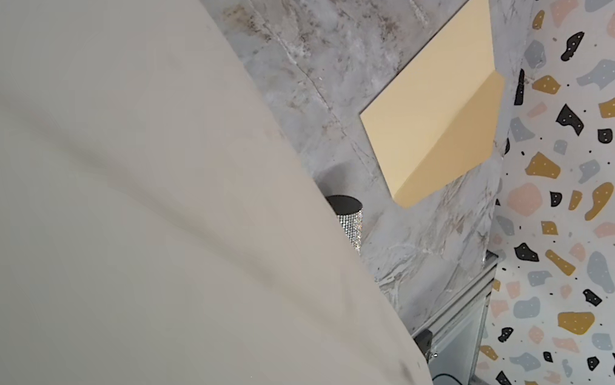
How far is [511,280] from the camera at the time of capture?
0.690 metres

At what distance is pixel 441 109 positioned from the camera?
1.370 ft

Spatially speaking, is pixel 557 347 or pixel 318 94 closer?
pixel 318 94

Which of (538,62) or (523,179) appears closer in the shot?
(538,62)

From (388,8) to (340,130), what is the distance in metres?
0.104

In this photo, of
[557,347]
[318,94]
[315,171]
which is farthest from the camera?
[557,347]

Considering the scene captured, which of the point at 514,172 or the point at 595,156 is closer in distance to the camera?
the point at 595,156

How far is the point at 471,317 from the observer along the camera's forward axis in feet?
2.261

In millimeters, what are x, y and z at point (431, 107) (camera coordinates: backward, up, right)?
(-408, 83, 131)

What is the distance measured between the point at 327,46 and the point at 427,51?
0.124 metres

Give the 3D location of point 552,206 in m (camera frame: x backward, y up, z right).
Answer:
(-0.593, -0.022, 0.392)

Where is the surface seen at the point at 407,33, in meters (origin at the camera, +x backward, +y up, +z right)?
(-0.348, 0.134, 0.090)

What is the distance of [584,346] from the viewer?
62.1cm

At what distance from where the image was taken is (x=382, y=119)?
1.194 ft

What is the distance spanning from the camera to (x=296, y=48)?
285 mm

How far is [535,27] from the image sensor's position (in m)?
0.532

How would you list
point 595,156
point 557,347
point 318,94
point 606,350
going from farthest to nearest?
point 557,347, point 606,350, point 595,156, point 318,94

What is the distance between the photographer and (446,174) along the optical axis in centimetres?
47.1

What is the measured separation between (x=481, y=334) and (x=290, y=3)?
0.701 m

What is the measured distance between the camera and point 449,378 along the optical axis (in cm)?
70.4

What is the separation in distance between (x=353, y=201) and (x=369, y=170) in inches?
2.01

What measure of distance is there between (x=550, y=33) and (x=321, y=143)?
0.426 meters

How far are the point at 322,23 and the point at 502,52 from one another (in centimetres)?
29.7
